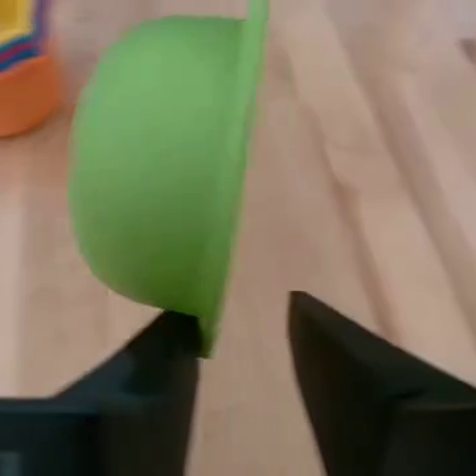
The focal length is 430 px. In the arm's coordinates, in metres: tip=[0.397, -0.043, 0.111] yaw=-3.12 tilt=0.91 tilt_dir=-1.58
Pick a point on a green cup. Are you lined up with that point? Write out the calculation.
Green cup: at (164, 117)
Spot straight below the gripper: (222, 406)
Gap right in the image ≈ -0.020 m
Gap up in the image ≈ 0.021 m
Image right, in the arm's axes = (cos(yaw), sin(yaw)) = (cos(-3.12), sin(-3.12)) = (-1.000, -0.022)
Image up, in the arm's axes = (-sin(yaw), cos(yaw)) = (0.022, -1.000)
Move = gap right × image right + gap up × image up = -0.020 × (-1.000, -0.022) + 0.021 × (0.022, -1.000) = (0.020, -0.021) m
Target = tip + move = (0.397, -0.043) + (0.020, -0.021) = (0.417, -0.064) m
Length of the move = √(0.020² + (-0.021)²) = 0.029 m
Lined up (within 0.02 m)? 0.029 ≥ 0.02, so no
